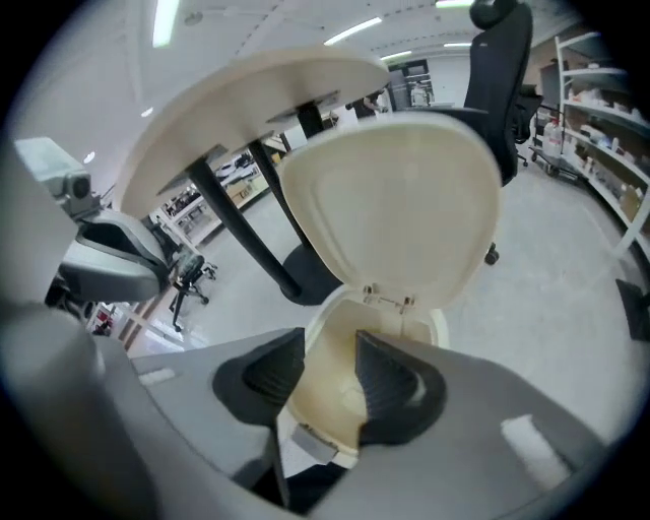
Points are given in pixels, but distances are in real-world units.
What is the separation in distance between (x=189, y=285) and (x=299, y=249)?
1095 millimetres

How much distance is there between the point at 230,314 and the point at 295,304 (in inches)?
21.35

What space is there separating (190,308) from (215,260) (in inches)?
24.58

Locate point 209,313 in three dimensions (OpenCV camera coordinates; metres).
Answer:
(-0.971, 0.447, 1.011)

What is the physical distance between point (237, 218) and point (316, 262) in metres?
0.534

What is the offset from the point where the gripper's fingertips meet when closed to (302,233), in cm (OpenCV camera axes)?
(-17.5, -21.3, 86.6)

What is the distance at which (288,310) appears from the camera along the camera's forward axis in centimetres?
81.8

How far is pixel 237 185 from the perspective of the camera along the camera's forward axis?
7.062 feet

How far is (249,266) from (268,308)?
0.524 meters

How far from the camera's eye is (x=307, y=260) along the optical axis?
95.8 cm

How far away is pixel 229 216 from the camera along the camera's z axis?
445mm

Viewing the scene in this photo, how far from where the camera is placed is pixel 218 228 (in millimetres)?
2366

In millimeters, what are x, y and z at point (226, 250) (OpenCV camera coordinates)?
(-1220, -88, 1612)

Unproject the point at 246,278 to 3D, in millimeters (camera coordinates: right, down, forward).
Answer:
(-672, 168, 1131)

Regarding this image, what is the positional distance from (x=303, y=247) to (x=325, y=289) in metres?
0.436

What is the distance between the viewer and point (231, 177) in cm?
205.6

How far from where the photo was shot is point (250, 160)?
225.4cm

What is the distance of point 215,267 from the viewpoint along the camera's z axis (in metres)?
1.369

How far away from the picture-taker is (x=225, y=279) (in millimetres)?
1218
